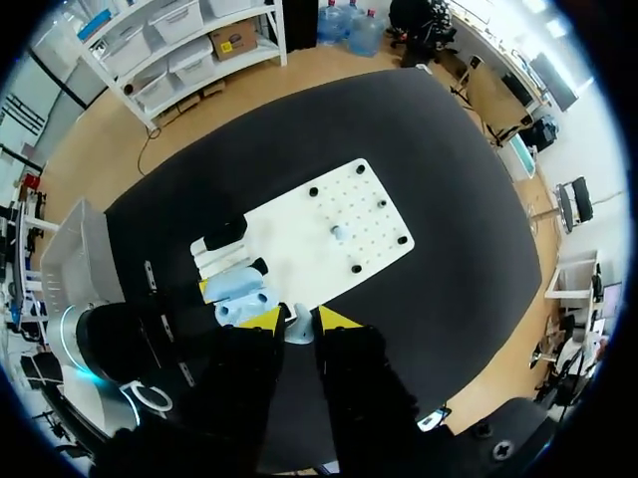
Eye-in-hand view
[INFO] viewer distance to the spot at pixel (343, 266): 0.278m.
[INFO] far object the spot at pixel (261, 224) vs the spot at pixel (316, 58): The spot at pixel (316, 58).
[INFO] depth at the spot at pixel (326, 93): 0.339m.
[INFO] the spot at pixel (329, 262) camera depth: 0.278m.
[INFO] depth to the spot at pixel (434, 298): 0.275m.
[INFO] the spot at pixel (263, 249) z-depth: 0.280m.
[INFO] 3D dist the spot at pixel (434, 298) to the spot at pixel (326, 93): 0.409m.
